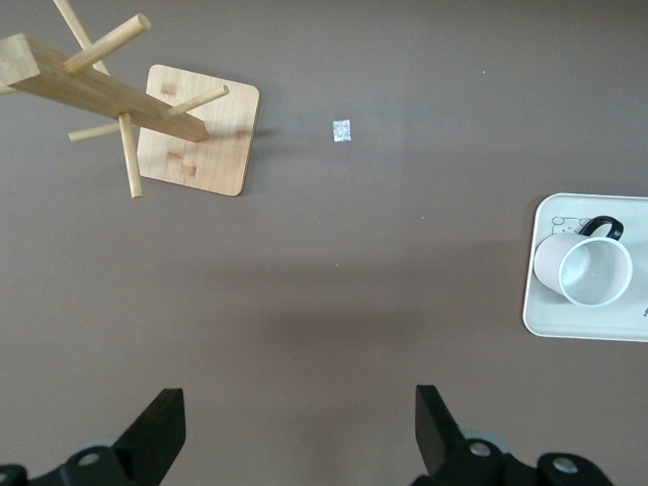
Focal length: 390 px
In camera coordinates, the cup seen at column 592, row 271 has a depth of 22.9 inches.
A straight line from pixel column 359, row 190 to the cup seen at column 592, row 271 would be 14.5 inches long.
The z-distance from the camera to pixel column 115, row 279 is 24.0 inches.
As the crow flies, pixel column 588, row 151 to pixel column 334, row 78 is 15.1 inches.
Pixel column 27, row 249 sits 23.8 inches from the camera.
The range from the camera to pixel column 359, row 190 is 22.9 inches.
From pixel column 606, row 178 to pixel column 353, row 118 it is 15.0 inches.
